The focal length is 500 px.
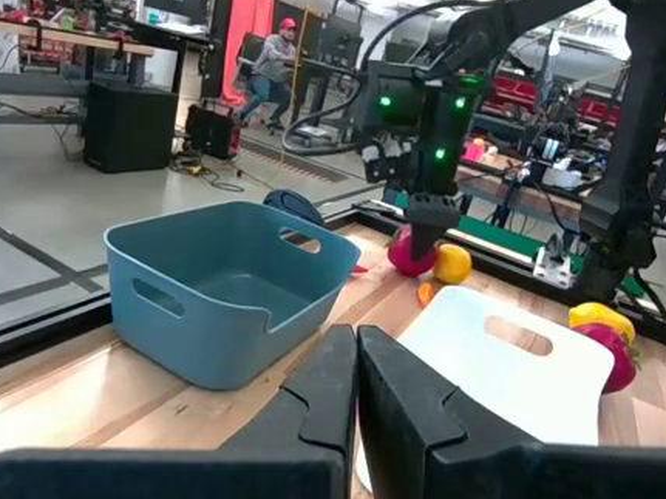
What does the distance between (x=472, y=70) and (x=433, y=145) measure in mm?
86

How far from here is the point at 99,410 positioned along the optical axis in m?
0.30

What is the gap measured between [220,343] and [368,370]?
10.62 inches

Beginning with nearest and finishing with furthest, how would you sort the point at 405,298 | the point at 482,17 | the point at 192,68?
1. the point at 482,17
2. the point at 405,298
3. the point at 192,68

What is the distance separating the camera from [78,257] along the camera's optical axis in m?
2.32

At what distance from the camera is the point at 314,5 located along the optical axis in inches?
168.94

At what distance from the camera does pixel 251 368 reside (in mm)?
347

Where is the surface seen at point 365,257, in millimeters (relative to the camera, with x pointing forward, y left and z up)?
(683, -43, -11)

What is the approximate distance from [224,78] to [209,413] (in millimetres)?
4495

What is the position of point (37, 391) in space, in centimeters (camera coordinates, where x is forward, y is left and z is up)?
(30.4, 18.6, -9.0)

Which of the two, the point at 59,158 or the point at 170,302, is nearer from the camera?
the point at 170,302

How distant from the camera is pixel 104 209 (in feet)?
9.64

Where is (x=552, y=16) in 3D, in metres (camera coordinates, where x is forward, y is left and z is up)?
(0.538, -0.230, 0.245)

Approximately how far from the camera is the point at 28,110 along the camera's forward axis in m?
3.73

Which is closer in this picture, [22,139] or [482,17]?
[482,17]

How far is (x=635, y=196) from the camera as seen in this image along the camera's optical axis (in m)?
0.65

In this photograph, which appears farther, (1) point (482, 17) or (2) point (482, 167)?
(2) point (482, 167)

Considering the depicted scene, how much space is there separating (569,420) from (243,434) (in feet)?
1.24

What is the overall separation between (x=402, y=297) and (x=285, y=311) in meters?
0.17

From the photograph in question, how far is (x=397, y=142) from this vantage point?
22.49 inches

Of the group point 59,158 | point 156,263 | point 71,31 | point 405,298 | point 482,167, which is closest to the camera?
point 156,263

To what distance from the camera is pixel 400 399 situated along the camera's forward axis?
70 millimetres

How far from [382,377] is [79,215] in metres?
3.06
